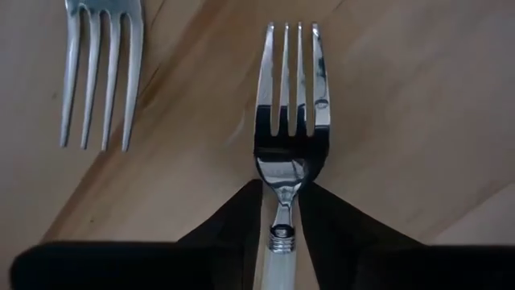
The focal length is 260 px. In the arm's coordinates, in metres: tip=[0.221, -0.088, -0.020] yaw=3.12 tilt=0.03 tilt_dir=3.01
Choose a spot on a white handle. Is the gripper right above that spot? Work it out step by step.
White handle: pixel (279, 262)
Where the gripper would land: (283, 193)
Gap right in the image ≈ -0.004 m
Gap up in the image ≈ -0.020 m
Image right, in the arm's axes = (cos(yaw), sin(yaw)) = (cos(3.12), sin(3.12)) = (-1.000, 0.022)
Image up, in the arm's axes = (-sin(yaw), cos(yaw)) = (-0.022, -1.000)
Move = gap right · image right + gap up · image up = -0.004 · (-1.000, 0.022) + (-0.020) · (-0.022, -1.000) = (0.004, 0.020) m
Goal = tip + move = (0.221, -0.088) + (0.004, 0.020) = (0.225, -0.068) m
Distance to move = √(0.004² + 0.020²) = 0.02040 m
Lined up (within 0.02 m)? 0.02040 ≥ 0.02, so no
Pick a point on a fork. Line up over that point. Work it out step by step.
Fork: pixel (290, 156)
Where the gripper would land: (283, 193)
Gap right in the image ≈ 0.000 m
Gap up in the image ≈ 0.023 m
Image right, in the arm's axes = (cos(yaw), sin(yaw)) = (cos(3.12), sin(3.12)) = (-1.000, 0.022)
Image up, in the arm's axes = (-sin(yaw), cos(yaw)) = (-0.022, -1.000)
Move = gap right · image right + gap up · image up = 0.000 · (-1.000, 0.022) + 0.023 · (-0.022, -1.000) = (-0.001, -0.023) m
Goal = tip + move = (0.221, -0.088) + (-0.001, -0.023) = (0.220, -0.111) m
Distance to move = √((-0.001)² + (-0.023)²) = 0.023 m
Lined up before the move (within 0.02 m)? 0.023 ≥ 0.02, so no
